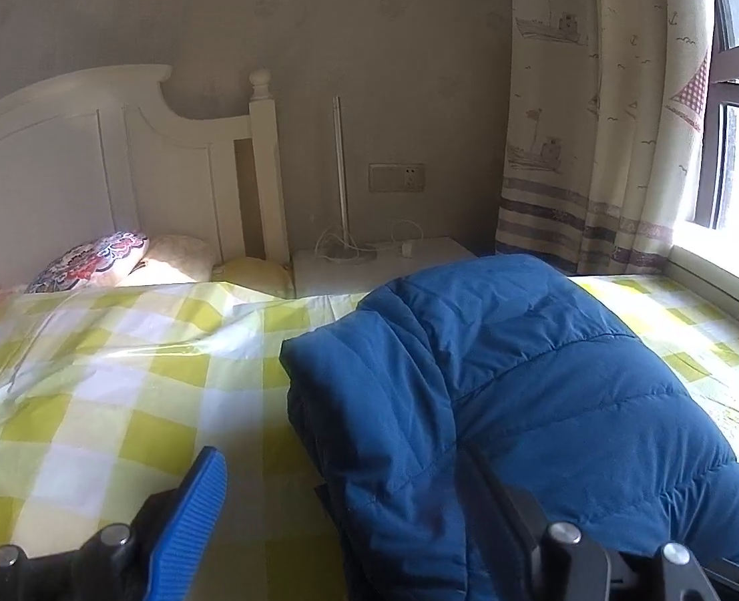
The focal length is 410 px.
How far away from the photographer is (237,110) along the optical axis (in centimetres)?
106.2

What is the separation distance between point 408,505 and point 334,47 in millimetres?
1226

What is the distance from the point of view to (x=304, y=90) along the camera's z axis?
1082 millimetres

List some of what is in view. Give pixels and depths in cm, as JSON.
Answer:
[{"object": "checked bedsheet", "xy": [75, 390], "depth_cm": 27.7}]

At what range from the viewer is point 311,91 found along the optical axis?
1087 millimetres

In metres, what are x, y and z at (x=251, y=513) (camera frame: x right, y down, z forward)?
(-0.079, 0.141, 0.242)

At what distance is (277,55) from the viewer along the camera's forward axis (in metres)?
1.024

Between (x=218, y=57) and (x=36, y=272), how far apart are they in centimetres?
89.7

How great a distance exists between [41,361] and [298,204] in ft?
3.194

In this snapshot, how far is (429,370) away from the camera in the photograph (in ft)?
0.661

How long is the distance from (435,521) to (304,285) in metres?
0.893

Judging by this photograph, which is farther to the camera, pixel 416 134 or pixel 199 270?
pixel 416 134

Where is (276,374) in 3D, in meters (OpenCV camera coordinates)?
(-0.092, 0.073, 0.395)

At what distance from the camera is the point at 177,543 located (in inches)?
2.71

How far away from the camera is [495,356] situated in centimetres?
21.2

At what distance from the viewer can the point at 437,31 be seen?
1072 millimetres

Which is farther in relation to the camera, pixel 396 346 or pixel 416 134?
pixel 416 134

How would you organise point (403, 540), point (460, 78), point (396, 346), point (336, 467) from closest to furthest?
point (403, 540), point (336, 467), point (396, 346), point (460, 78)
